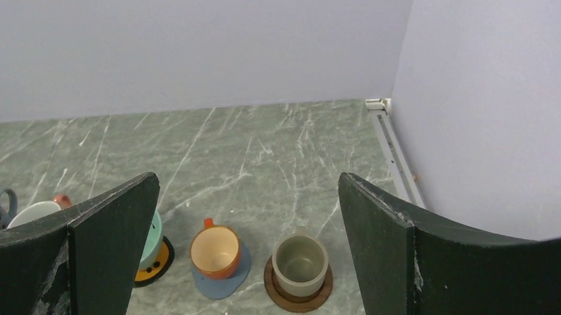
The blue-grey coaster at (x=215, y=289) is located 32.4 cm from the end effector's fingertips.
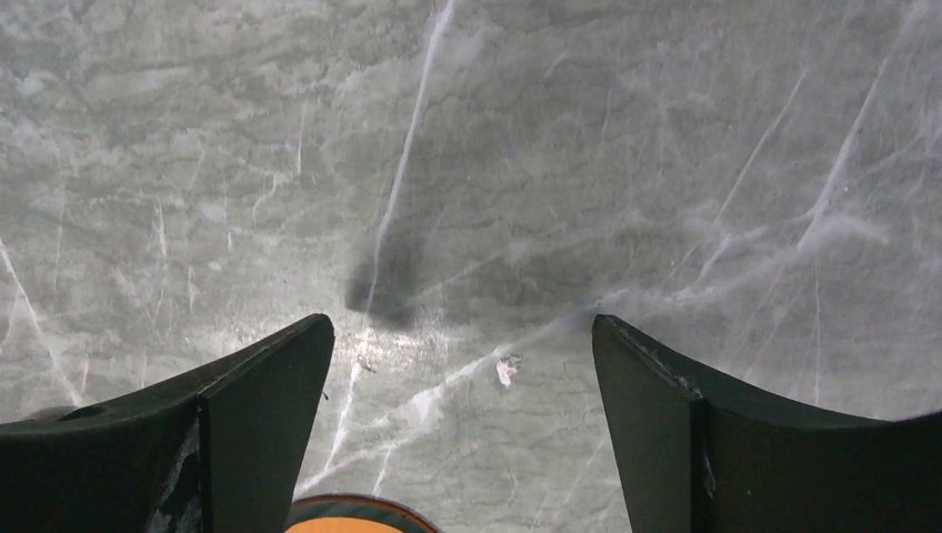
The black-rimmed orange coaster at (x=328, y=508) is located 9.9 cm from the end effector's fingertips.
